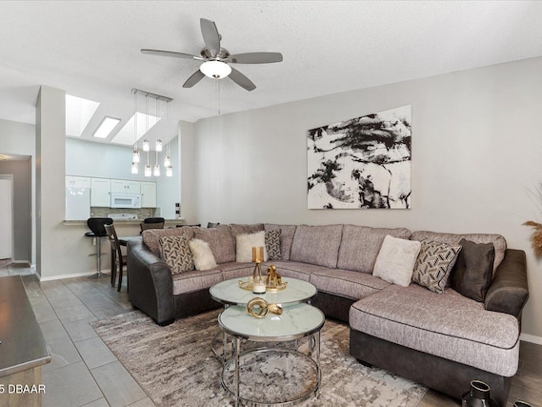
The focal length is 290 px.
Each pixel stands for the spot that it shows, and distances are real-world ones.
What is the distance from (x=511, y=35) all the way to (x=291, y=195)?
2956 millimetres

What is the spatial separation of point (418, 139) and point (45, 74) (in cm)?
485

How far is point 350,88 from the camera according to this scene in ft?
12.1

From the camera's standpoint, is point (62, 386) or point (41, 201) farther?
point (41, 201)

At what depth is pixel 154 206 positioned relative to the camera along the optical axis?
26.3ft

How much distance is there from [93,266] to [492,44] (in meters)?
6.12

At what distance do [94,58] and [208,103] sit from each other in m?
1.75

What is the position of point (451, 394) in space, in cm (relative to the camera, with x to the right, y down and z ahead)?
(107, 112, 166)

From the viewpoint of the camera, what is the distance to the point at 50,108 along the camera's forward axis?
4.43 metres

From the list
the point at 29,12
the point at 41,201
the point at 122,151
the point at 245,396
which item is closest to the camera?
the point at 245,396

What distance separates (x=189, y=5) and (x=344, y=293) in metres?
2.86

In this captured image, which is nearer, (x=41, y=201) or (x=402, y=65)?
(x=402, y=65)

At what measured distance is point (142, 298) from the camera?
3.02 meters

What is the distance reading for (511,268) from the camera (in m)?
2.20

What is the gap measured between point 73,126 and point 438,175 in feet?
22.9

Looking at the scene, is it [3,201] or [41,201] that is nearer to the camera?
[41,201]

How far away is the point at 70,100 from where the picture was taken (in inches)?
216

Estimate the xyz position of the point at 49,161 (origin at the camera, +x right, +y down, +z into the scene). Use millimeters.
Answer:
(-3458, -653, 4489)

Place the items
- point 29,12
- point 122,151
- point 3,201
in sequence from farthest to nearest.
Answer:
point 122,151
point 3,201
point 29,12

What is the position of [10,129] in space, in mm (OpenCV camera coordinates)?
(-5120, -1464, 5682)

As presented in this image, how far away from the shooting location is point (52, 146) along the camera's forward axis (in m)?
4.54

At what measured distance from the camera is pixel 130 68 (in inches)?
138

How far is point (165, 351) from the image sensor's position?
229cm
